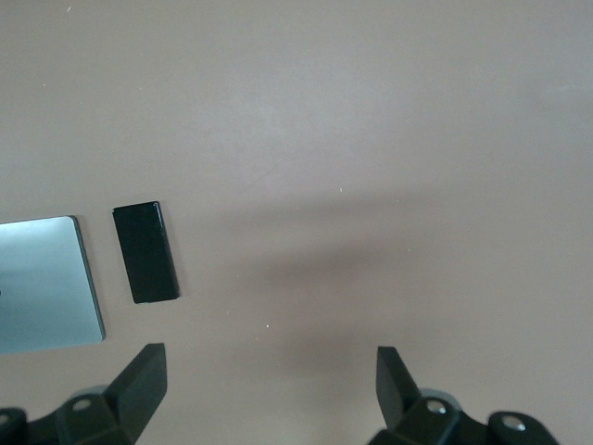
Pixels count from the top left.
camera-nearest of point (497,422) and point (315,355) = Point (497,422)
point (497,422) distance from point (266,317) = 50.9 cm
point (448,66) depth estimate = 51.6 cm
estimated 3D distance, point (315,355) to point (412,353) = 16.3 cm
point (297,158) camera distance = 53.8 cm
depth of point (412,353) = 59.7 cm
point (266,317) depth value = 58.4 cm
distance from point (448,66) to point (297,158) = 25.6 cm
